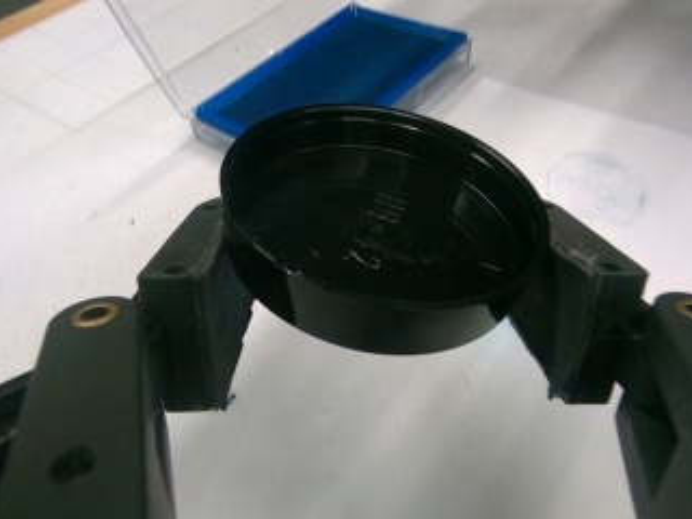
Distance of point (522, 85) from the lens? 25.3 cm
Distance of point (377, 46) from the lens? 26.6 cm
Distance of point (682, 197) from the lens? 19.3 cm
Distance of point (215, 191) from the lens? 22.6 cm
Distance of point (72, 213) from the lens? 22.7 cm
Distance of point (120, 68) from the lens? 31.3 cm
